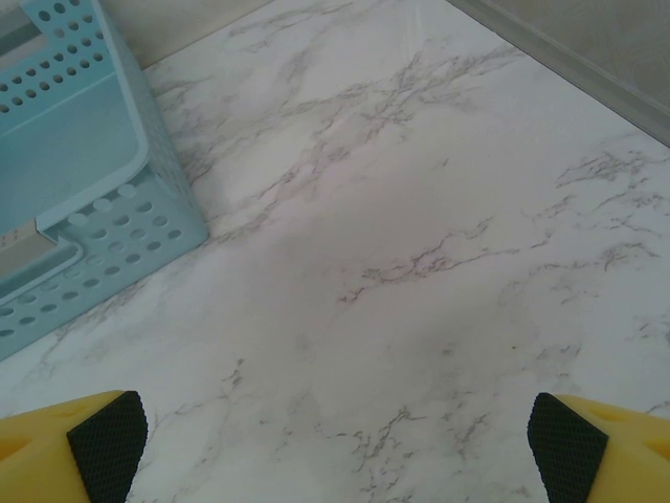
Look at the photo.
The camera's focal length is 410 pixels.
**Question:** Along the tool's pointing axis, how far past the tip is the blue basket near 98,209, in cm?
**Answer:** 13.0

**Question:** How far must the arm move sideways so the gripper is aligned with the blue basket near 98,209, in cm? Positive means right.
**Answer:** -12.2

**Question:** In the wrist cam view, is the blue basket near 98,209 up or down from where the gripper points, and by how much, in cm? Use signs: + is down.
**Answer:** -0.2

